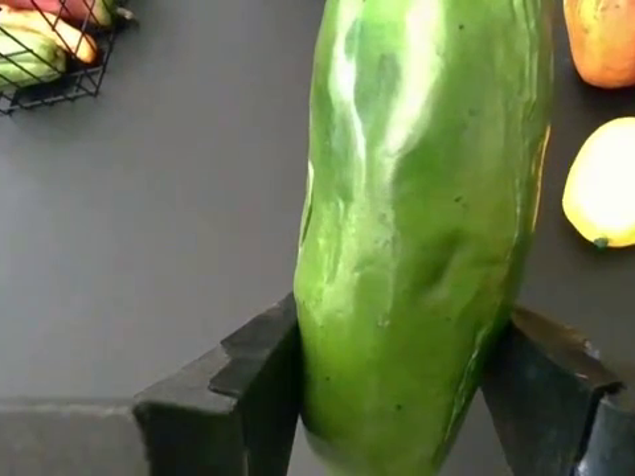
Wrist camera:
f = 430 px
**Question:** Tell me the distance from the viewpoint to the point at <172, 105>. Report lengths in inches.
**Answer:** 14.9 in

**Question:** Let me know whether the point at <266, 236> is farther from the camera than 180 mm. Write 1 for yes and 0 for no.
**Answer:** 1

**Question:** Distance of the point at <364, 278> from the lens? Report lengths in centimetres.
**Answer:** 7.1 cm

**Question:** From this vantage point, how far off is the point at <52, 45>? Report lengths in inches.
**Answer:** 16.5 in

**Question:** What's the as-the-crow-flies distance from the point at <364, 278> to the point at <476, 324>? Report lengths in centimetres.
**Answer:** 2.2 cm

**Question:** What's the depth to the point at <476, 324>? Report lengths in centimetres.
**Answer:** 7.4 cm

